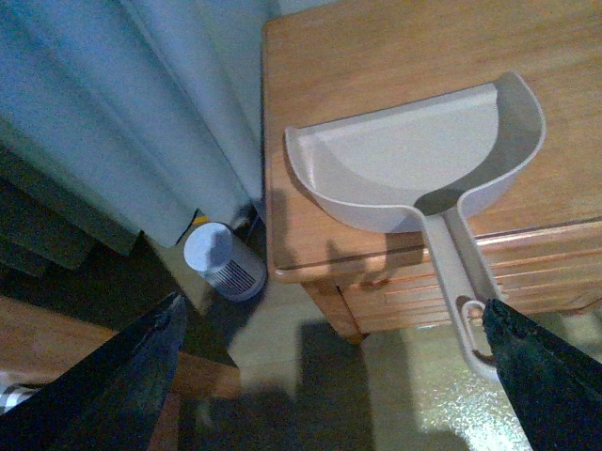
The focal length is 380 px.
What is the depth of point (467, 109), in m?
0.39
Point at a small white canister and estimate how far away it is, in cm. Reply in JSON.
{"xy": [216, 253], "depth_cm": 76.1}
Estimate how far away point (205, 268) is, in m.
0.75
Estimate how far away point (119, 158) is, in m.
0.70
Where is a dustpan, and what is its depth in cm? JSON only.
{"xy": [420, 164], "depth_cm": 37.1}
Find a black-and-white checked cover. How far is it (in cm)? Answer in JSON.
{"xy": [15, 394], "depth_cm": 32.2}
